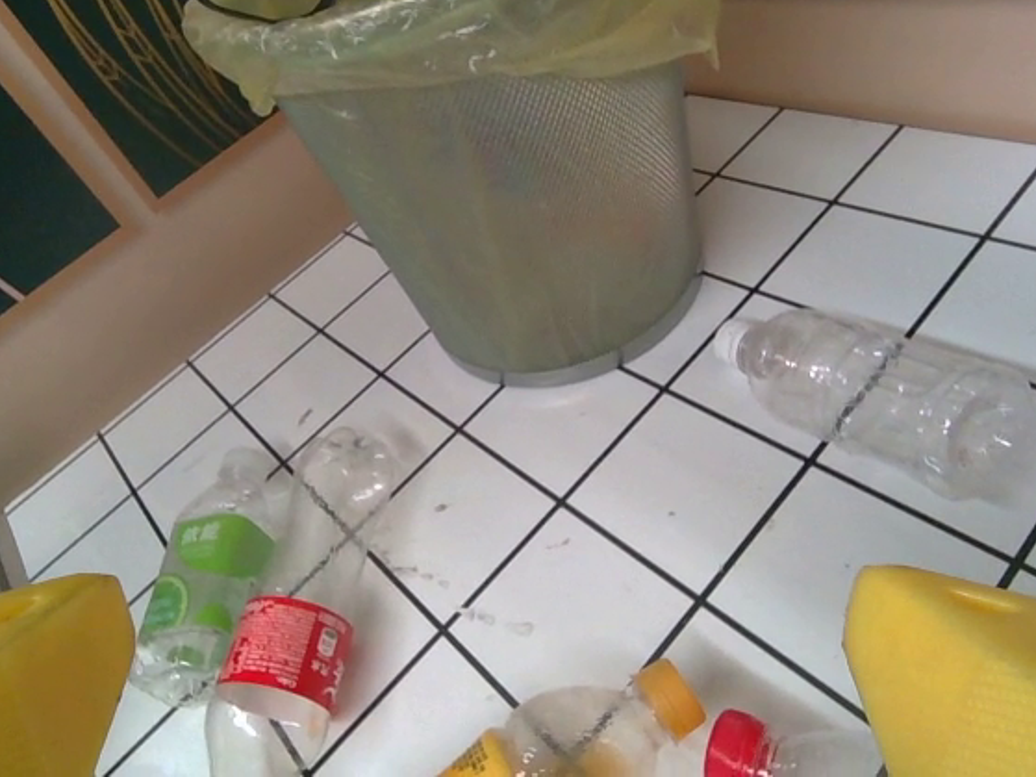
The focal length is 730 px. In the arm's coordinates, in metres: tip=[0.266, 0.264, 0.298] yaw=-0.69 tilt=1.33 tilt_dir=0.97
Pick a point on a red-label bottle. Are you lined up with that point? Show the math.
Red-label bottle: at (282, 657)
Spot straight below the gripper: below the picture
Gap right in the picture ≈ -0.186 m
Gap up in the picture ≈ 0.124 m
Picture right, in the arm's axes = (cos(yaw), sin(yaw)) = (cos(-0.69), sin(-0.69)) = (0.771, -0.637)
Picture up, in the arm's axes = (-sin(yaw), cos(yaw)) = (0.637, 0.771)
Move = gap right * picture right + gap up * picture up = -0.186 * (0.771, -0.637) + 0.124 * (0.637, 0.771) = (-0.064, 0.214) m
Goal = tip + move = (0.266, 0.264) + (-0.064, 0.214) = (0.202, 0.478) m
Length of the move = sqrt((-0.064)^2 + 0.214^2) = 0.223 m
Lined up (within 0.02 m)? 0.223 >= 0.02, so no
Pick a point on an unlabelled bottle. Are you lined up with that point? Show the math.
Unlabelled bottle: at (879, 397)
Spot straight below the gripper: below the picture
Gap right in the picture ≈ 0.127 m
Gap up in the picture ≈ 0.204 m
Picture right, in the arm's axes = (cos(yaw), sin(yaw)) = (cos(-0.69), sin(-0.69)) = (0.771, -0.637)
Picture up, in the arm's axes = (-sin(yaw), cos(yaw)) = (0.637, 0.771)
Move = gap right * picture right + gap up * picture up = 0.127 * (0.771, -0.637) + 0.204 * (0.637, 0.771) = (0.228, 0.076) m
Goal = tip + move = (0.266, 0.264) + (0.228, 0.076) = (0.494, 0.340) m
Length of the move = sqrt(0.228^2 + 0.076^2) = 0.240 m
Lined up (within 0.02 m)? 0.240 >= 0.02, so no
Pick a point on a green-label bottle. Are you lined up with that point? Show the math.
Green-label bottle: at (202, 583)
Spot straight below the gripper: below the picture
Gap right in the picture ≈ -0.251 m
Gap up in the picture ≈ 0.179 m
Picture right, in the arm's axes = (cos(yaw), sin(yaw)) = (cos(-0.69), sin(-0.69)) = (0.771, -0.637)
Picture up, in the arm's axes = (-sin(yaw), cos(yaw)) = (0.637, 0.771)
Move = gap right * picture right + gap up * picture up = -0.251 * (0.771, -0.637) + 0.179 * (0.637, 0.771) = (-0.079, 0.298) m
Goal = tip + move = (0.266, 0.264) + (-0.079, 0.298) = (0.187, 0.562) m
Length of the move = sqrt((-0.079)^2 + 0.298^2) = 0.308 m
Lined up (within 0.02 m)? 0.308 >= 0.02, so no
